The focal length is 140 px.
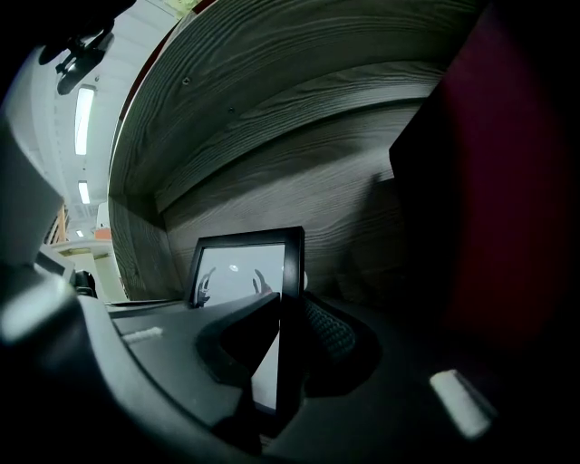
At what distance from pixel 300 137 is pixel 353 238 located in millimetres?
126

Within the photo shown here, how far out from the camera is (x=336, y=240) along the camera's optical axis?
0.141 meters

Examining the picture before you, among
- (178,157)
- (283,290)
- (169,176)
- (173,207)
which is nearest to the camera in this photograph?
(283,290)

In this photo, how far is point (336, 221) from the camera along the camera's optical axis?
0.138m

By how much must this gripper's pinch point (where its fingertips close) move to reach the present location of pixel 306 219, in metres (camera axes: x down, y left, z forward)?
(-0.062, -0.025, 0.043)

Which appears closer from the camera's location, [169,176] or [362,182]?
[362,182]

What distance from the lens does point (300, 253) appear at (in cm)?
11.7

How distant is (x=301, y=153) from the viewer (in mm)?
141

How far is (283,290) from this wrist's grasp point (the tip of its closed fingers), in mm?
4

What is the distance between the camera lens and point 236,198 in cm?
18.0

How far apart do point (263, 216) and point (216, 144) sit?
0.406 feet

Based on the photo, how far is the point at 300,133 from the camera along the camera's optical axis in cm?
13.7

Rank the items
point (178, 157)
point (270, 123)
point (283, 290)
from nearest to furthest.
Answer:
point (283, 290) < point (270, 123) < point (178, 157)

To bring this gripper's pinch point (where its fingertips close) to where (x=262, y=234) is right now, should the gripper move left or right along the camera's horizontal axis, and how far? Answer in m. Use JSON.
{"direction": "left", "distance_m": 0.020}

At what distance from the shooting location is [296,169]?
14.6cm

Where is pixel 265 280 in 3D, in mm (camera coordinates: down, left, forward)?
(48, 22, 119)

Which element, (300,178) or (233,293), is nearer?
(233,293)

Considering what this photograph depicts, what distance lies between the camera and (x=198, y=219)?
21.7cm

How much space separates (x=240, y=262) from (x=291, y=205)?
83 millimetres

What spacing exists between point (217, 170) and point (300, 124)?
135mm

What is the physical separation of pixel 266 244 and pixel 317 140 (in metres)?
0.122

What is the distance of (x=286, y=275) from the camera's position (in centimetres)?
11.4

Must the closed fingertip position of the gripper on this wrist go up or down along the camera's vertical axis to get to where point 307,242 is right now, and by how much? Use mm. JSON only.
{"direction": "up", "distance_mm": 36}

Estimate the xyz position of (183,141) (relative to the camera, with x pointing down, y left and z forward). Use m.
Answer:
(-0.122, 0.151, 0.146)

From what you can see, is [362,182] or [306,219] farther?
[306,219]

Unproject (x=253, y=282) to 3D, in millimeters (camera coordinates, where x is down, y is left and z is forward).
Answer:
(52, 35, 122)

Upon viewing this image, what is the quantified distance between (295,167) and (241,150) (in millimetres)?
74
